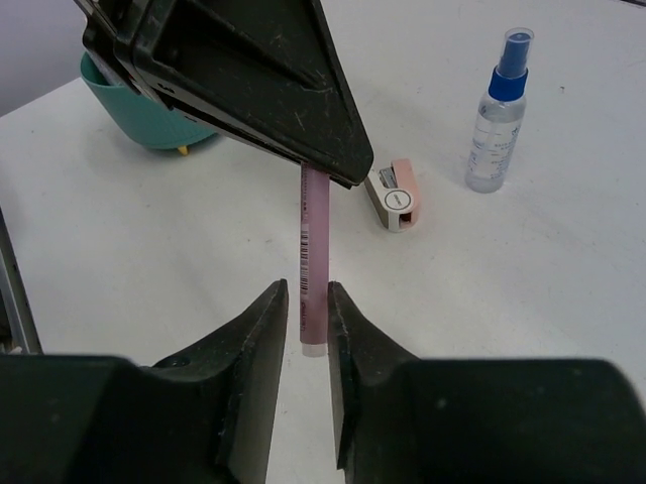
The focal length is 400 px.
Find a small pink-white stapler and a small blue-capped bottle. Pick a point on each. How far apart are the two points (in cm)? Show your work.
Small pink-white stapler: at (394, 191), depth: about 32.1 cm
Small blue-capped bottle: at (501, 110), depth: about 27.1 cm
Difference in the image plane: about 8.2 cm
Depth difference = 32.1 - 27.1 = 5.0 cm
Distance = sqrt(difference in the image plane^2 + depth difference^2) = sqrt(8.2^2 + 5.0^2) = 9.6 cm
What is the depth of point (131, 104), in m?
0.37
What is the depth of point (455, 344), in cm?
27.2
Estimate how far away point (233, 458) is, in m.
0.07
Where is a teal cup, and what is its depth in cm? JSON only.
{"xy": [153, 126], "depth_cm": 38.8}
